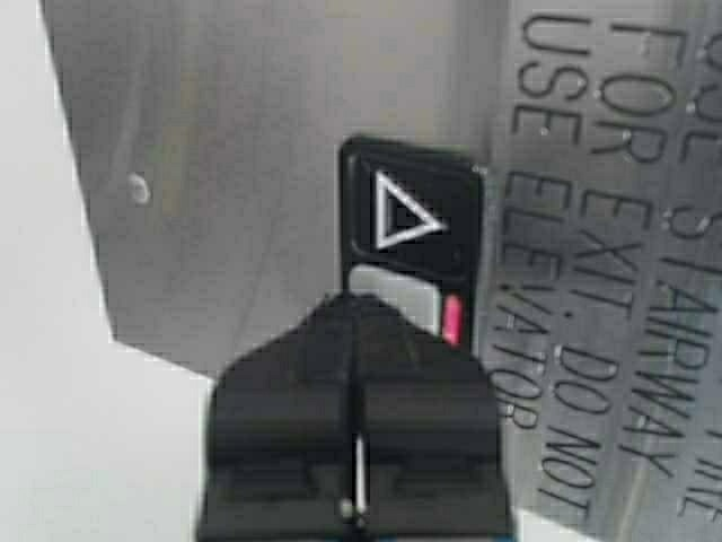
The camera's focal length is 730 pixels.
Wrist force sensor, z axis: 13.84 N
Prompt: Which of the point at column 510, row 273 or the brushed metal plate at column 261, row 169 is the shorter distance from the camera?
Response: the point at column 510, row 273

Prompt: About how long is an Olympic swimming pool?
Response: 50 metres

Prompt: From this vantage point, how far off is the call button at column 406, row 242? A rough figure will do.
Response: 7 in

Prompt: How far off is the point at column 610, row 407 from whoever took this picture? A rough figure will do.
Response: 6 in

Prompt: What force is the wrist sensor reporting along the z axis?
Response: The wrist sensor reports 13.84 N along the z axis.

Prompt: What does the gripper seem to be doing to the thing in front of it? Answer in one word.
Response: Pressing

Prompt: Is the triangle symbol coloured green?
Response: No, the triangle is white.

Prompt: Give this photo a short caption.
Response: Black gripper at an elevator button

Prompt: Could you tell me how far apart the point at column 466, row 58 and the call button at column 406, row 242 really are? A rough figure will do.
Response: 2 in

